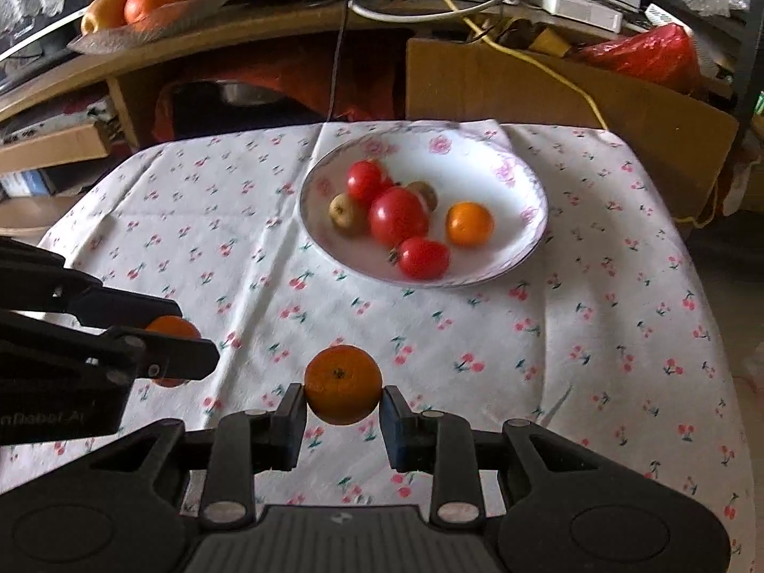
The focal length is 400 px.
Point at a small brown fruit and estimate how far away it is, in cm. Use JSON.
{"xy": [347, 214], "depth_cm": 26.6}
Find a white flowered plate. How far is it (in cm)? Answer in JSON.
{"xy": [466, 168], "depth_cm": 30.7}
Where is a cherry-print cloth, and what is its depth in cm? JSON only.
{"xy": [596, 342], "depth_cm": 20.7}
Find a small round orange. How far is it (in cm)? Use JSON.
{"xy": [469, 221], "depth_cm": 24.5}
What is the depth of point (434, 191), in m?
0.305
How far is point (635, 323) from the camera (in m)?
0.216
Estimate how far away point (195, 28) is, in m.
0.372
